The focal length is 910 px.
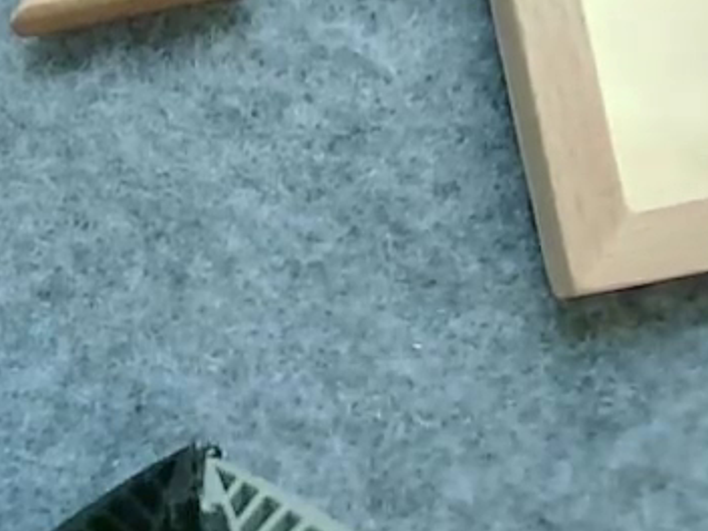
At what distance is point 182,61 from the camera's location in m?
0.14

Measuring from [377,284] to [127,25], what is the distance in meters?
0.05

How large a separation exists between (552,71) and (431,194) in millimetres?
23

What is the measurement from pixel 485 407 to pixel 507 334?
0.036 ft

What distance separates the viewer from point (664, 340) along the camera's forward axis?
0.455 ft

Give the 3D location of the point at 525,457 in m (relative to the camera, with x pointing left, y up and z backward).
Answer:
(-0.025, -0.028, -0.134)

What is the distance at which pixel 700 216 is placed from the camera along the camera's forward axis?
0.13 meters

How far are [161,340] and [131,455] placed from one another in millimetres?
17

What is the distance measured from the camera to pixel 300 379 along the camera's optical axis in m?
0.13

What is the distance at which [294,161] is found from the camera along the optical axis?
0.14m

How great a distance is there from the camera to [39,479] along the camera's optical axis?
0.13 m

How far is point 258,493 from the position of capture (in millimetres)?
114

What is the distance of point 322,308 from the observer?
13.3cm

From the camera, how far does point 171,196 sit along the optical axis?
13.3 cm

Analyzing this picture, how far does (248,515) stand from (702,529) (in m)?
0.07

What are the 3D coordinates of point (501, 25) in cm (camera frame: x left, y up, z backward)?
(-2.1, 3.5, -14.0)

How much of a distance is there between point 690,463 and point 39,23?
4.44 inches

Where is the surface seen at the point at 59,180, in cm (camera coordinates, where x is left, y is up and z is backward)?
(4.3, 1.3, -13.1)
